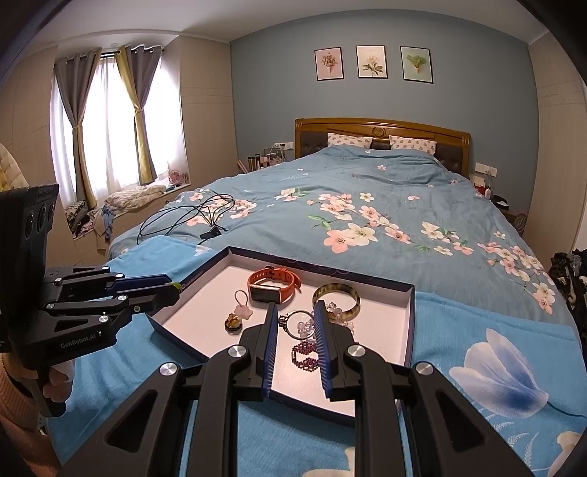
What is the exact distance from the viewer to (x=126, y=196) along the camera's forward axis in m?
1.66

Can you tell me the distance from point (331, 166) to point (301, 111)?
3.682 ft

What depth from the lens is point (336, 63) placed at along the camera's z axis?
163.9cm

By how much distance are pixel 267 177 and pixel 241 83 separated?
2.00 meters

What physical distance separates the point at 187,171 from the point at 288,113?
131.6 cm

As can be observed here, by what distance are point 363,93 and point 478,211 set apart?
1.65 m

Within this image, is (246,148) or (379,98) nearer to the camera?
(379,98)

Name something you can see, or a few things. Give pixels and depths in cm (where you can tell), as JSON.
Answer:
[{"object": "silver ring", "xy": [299, 325]}, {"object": "orange watch", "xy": [273, 286]}, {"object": "navy-rimmed tray", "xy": [198, 323], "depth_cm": 26.1}, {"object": "tortoiseshell bangle", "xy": [336, 297]}, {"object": "purple bead bracelet", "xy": [307, 362]}, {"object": "pink charm", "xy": [244, 310], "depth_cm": 27.1}]

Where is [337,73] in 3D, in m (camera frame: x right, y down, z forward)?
(0.435, -1.817, 1.703)

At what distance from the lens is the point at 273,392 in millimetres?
157

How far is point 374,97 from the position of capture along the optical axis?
5.502 feet

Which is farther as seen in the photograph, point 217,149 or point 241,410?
point 217,149

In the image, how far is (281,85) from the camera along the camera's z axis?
2019 millimetres

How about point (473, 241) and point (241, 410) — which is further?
point (473, 241)

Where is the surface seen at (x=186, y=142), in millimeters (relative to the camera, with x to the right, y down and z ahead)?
(-1184, -1216, 2041)

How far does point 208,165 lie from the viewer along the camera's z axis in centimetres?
240.9

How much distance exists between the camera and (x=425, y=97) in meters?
1.43

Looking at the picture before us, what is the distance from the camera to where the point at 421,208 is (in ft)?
2.75
